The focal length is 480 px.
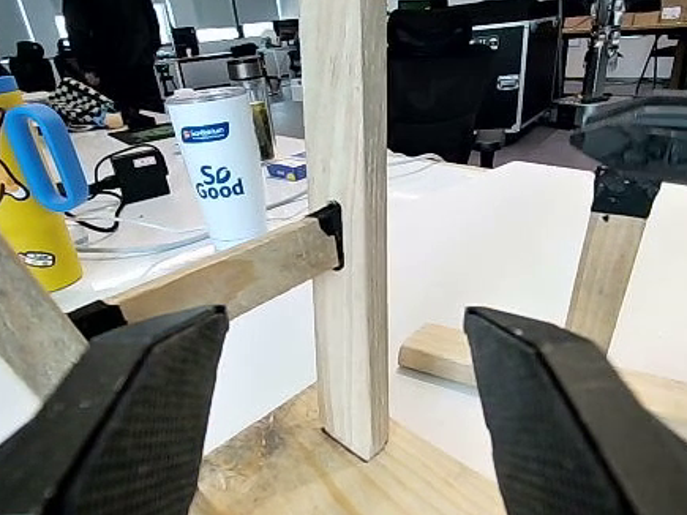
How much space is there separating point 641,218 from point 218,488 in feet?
0.769

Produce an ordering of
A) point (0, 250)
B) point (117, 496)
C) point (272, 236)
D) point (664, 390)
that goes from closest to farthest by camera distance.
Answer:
point (117, 496) → point (0, 250) → point (272, 236) → point (664, 390)

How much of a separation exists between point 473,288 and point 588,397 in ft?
1.218

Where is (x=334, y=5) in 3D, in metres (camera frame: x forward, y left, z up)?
(0.193, 0.004, 0.098)

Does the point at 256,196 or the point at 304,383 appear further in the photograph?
the point at 256,196

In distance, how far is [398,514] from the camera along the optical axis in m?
0.203

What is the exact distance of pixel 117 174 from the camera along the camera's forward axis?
0.754m

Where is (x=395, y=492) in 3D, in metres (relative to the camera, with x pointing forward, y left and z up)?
(0.214, -0.024, -0.108)

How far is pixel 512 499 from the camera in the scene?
0.078 m

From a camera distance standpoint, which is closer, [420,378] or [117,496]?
[117,496]

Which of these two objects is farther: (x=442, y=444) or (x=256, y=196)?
(x=256, y=196)

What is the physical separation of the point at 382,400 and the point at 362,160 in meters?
0.117

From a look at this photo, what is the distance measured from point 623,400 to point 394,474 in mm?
183

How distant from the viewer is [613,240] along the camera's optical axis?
8.99 inches

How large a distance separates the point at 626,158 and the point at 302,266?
0.479 ft

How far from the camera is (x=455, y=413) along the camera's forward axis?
287 mm

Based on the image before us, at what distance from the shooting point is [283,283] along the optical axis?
0.195m

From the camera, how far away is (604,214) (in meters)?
0.227

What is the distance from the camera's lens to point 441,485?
8.48 inches

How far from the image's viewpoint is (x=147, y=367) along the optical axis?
2.67 inches

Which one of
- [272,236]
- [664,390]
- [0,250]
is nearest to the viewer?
[0,250]

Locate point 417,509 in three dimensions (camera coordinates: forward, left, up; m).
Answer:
(0.205, -0.033, -0.111)

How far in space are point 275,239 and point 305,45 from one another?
3.30 inches
